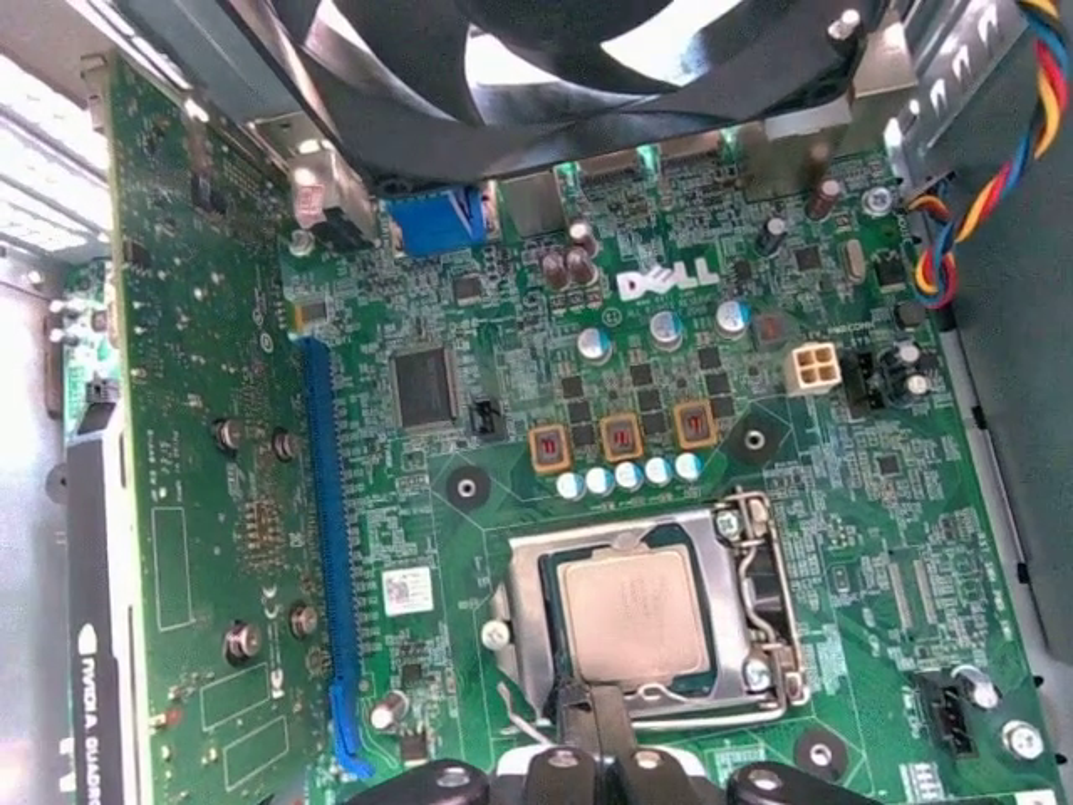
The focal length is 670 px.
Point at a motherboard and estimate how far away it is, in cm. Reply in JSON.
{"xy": [642, 451], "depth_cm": 17.4}
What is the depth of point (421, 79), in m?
0.118
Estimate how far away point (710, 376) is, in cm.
17.5
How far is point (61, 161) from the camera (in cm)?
16.1
